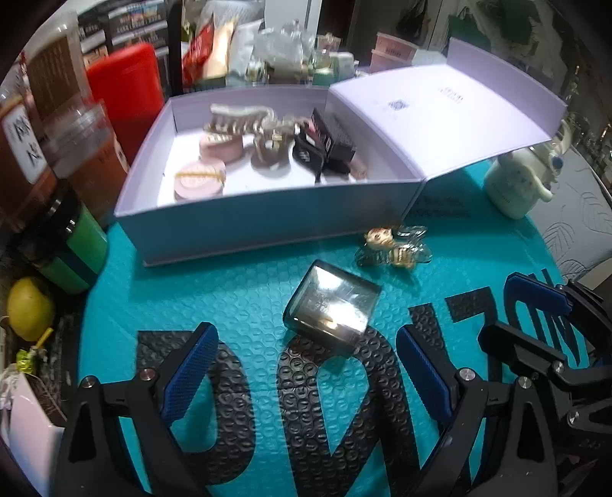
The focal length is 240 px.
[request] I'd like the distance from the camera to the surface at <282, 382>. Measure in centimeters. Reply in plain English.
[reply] Roughly 12.8cm from the viewpoint.
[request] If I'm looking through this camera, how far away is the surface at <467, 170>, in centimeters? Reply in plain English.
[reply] It's roughly 32.0cm from the lens.
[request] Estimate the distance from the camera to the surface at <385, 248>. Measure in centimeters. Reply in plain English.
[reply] The surface at <385, 248> sits about 15.9cm away.
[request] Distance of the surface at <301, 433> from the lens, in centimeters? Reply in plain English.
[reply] 11.1cm, roughly.
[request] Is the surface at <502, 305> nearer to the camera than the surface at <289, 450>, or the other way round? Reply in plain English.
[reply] the surface at <289, 450>
